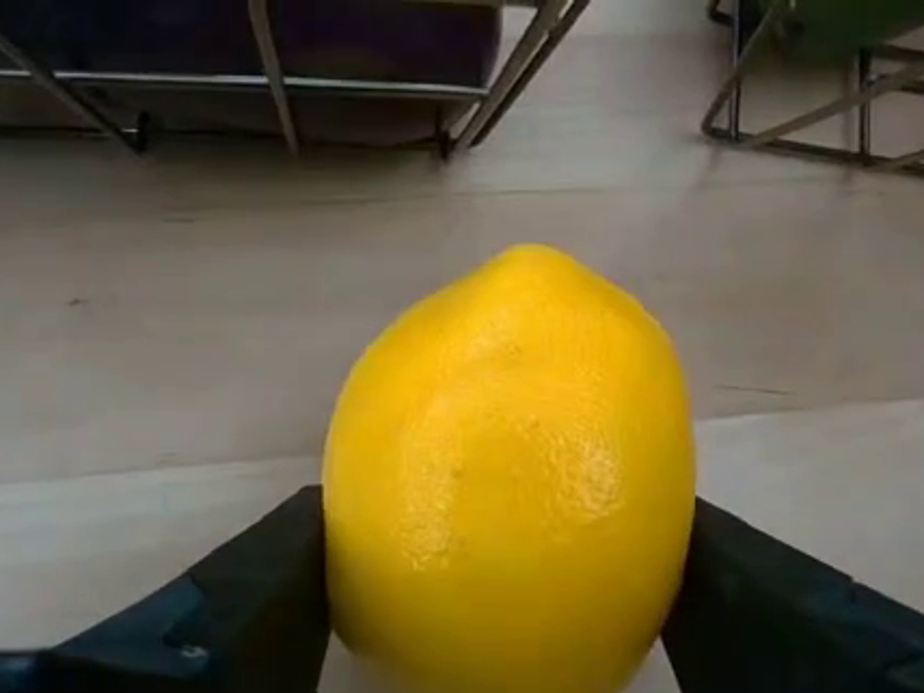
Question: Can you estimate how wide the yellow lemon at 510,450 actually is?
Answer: 5 cm

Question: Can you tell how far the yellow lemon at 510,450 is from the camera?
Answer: 8 cm

